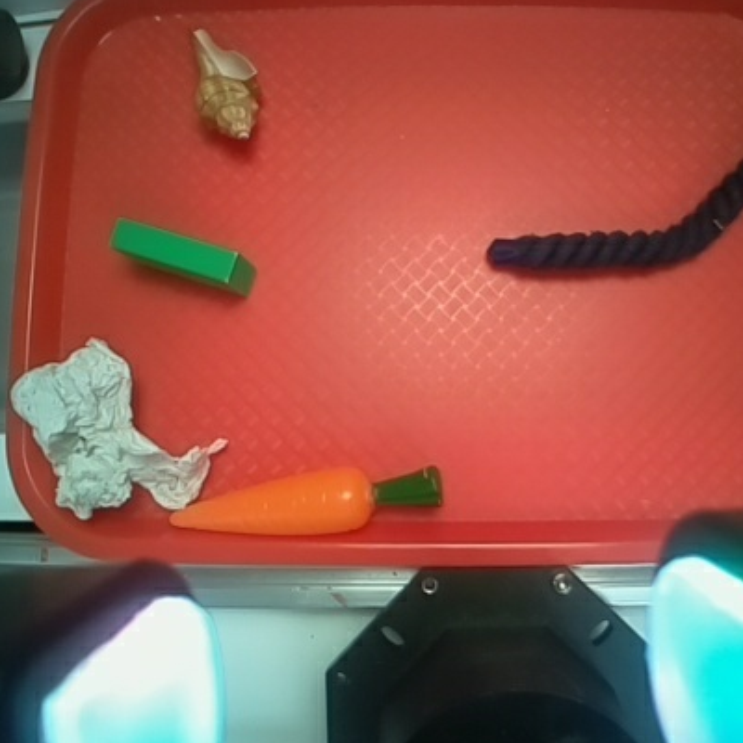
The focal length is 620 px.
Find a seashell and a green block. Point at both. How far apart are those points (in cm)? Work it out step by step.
Seashell: pixel (223, 86), depth ≈ 27.4 cm
Green block: pixel (182, 255), depth ≈ 27.4 cm
Offset across the image ≈ 8.0 cm
Depth offset = 27.4 - 27.4 = 0.0 cm
Straight-line distance = √(offset across the image² + depth offset²) = √(8.0² + 0.0²) = 8.0 cm
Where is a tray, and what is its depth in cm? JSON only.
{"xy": [430, 541], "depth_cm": 27.8}
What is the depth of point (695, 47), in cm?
31.1
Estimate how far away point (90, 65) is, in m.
0.31
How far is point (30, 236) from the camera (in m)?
0.29
